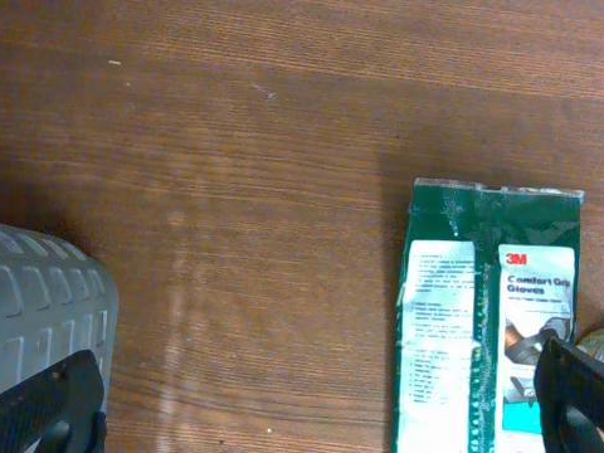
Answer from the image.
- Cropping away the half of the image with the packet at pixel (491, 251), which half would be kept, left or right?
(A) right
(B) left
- B
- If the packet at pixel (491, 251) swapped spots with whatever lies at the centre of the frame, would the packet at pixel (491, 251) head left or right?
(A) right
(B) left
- B
